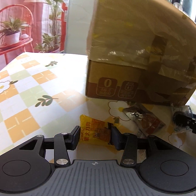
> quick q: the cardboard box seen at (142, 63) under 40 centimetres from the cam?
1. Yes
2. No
1
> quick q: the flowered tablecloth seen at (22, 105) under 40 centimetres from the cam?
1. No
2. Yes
2
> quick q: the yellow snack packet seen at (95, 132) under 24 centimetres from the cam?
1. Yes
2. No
1
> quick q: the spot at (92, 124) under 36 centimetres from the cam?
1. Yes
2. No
1
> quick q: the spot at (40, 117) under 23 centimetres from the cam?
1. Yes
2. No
1
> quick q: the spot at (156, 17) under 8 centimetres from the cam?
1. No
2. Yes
1
